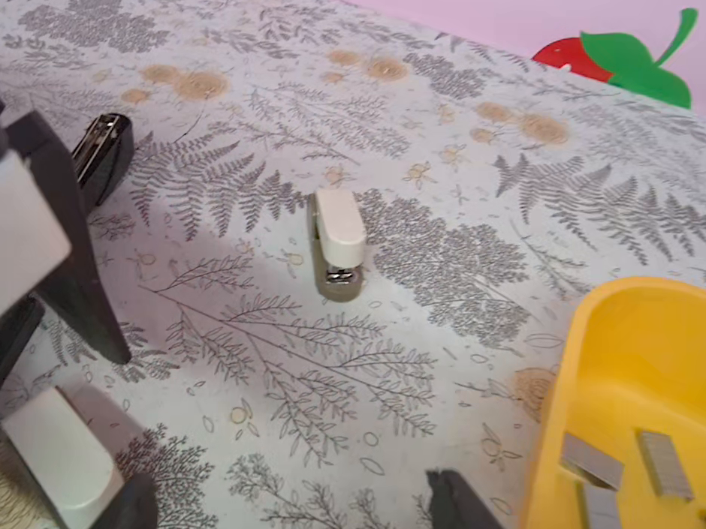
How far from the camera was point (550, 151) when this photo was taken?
1.363ft

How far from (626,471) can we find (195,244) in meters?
0.243

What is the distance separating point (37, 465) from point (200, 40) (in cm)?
39.0

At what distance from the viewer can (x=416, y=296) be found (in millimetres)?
302

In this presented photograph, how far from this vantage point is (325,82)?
1.447ft

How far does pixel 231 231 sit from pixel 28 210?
0.237 m

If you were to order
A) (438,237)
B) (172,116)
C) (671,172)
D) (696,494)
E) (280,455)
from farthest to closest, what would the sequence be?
(671,172), (172,116), (438,237), (696,494), (280,455)

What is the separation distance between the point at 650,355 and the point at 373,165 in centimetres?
20.0

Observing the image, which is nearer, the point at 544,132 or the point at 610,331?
the point at 610,331

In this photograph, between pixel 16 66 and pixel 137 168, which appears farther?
pixel 16 66

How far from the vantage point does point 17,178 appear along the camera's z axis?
7.4cm

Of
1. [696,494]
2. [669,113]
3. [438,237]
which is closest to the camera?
[696,494]

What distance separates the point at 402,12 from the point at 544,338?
0.423m

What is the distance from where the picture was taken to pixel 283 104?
0.410m

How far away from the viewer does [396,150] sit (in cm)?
38.9

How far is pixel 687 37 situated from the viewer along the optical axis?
0.483m

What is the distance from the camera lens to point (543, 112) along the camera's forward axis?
1.486 ft

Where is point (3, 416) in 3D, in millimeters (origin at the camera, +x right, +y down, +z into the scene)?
(-160, 65, 219)

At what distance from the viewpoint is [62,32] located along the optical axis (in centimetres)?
44.2

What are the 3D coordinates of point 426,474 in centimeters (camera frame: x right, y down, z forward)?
(3.0, 8.6, 23.8)

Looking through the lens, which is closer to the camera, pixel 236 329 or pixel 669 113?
pixel 236 329

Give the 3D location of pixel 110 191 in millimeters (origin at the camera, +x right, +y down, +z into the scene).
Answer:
(-162, -46, 315)

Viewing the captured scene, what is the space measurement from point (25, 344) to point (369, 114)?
0.294m
